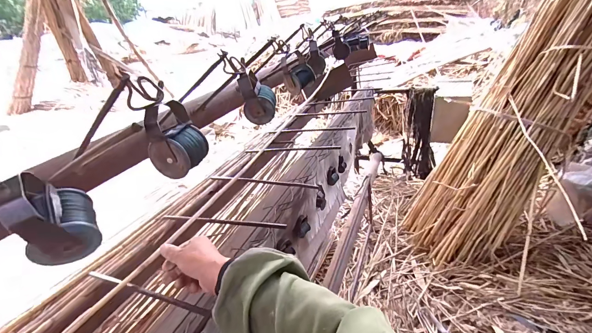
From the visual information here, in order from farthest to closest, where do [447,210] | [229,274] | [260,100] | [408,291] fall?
[447,210]
[408,291]
[260,100]
[229,274]

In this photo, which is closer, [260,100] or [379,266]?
[260,100]

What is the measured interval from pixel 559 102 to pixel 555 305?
2.654 ft

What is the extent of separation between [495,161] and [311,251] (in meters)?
0.939

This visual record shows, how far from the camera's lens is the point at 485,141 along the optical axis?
1324 millimetres

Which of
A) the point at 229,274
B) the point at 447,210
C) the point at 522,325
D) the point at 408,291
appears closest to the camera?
the point at 229,274

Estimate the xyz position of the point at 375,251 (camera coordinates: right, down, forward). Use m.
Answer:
(0.449, 0.478, 1.574)

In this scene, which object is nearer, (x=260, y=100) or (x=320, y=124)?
(x=260, y=100)

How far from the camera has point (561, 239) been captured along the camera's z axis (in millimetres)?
1397

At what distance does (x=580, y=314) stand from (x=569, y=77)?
0.906 m

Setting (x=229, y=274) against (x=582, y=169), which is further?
(x=582, y=169)

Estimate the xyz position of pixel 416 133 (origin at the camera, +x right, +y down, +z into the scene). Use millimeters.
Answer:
(836, -226, 1936)

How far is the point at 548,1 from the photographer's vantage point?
116.5cm

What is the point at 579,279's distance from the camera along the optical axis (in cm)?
117.3

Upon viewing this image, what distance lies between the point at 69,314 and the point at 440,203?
156.3 centimetres

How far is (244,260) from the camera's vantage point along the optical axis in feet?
1.096

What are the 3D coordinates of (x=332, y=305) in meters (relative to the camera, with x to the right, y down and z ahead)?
(0.035, 0.130, 0.264)

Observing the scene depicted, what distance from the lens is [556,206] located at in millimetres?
1499

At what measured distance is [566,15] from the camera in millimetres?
1102

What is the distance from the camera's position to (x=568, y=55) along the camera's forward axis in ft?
3.557

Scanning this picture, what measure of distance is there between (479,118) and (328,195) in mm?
858

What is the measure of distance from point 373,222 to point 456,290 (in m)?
0.619

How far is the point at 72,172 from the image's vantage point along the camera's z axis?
0.421 meters
